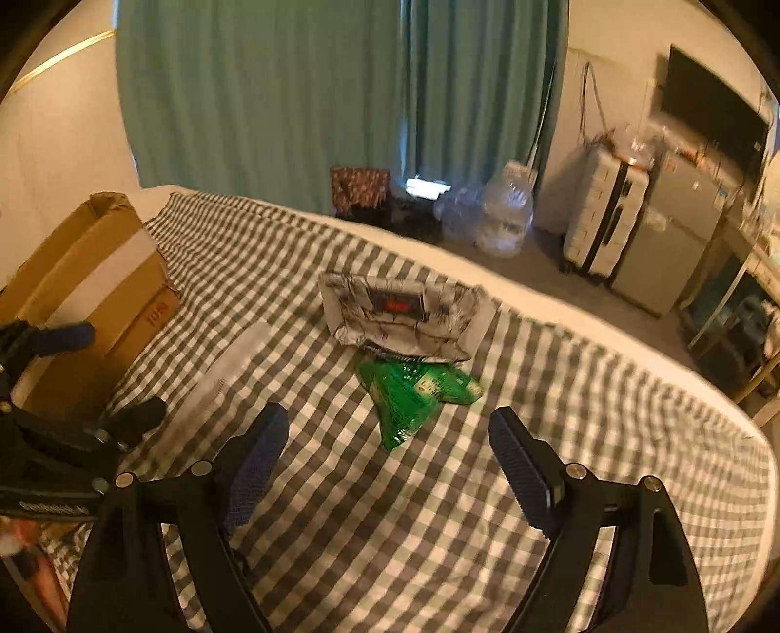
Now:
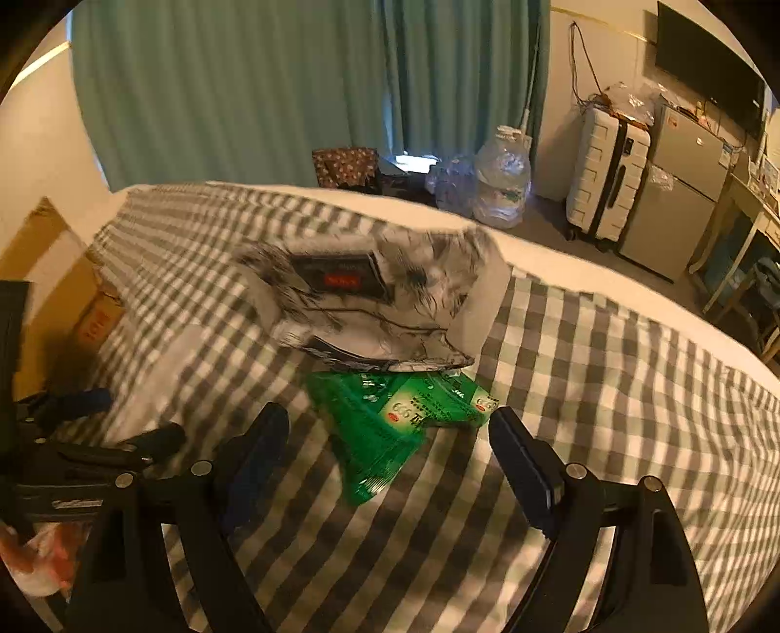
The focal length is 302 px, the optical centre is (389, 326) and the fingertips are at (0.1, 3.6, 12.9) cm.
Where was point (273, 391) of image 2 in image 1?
[332, 375]
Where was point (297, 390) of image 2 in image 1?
[351, 374]
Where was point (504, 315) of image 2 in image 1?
[490, 335]
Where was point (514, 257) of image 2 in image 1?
[502, 295]
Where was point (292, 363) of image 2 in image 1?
[346, 357]
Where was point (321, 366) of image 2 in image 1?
[370, 358]
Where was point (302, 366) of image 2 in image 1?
[354, 358]
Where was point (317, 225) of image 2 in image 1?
[378, 265]
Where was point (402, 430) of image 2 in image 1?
[426, 397]
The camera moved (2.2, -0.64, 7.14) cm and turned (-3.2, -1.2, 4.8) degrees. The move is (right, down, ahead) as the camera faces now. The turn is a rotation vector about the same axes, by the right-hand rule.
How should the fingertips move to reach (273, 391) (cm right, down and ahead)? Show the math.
Match in image 1: (332, 375)
Lens distortion: too large to triangulate
Depth ≈ 13.5 cm
Right of the camera ≈ -5.6 cm
Down from the camera ≈ 3.2 cm
Offset = (right, down, depth) − fingertips = (-5.6, 3.2, 13.5) − (0.1, 3.6, 12.9) = (-5.7, -0.4, 0.6) cm
Would closing now pinch that exact spot? no
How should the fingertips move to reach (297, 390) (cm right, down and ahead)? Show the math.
Match in image 1: (351, 374)
Lens distortion: small
With the camera's turn undone = (351, 374) rotated by (3.2, 1.2, -4.8) degrees = (361, 359)
Parallax in x = 361 − 297 = 64 px
Pixels from centre = 361 − 389 = -28 px
Depth = (focal length × move right − pixels from centre × move ahead) / parallax = (302 × 2.2 − (-28) × 7.14) / 64 = (664.4 − (-199.92)) / 64 = 864.32 / 64 = 13.5 cm
Right of the camera ≈ -4.3 cm
Down from the camera ≈ 3.0 cm
Offset = (right, down, depth) − fingertips = (-4.3, 3.0, 13.5) − (0.1, 3.6, 12.9) = (-4.4, -0.6, 0.6) cm
Would closing now pinch that exact spot? maybe
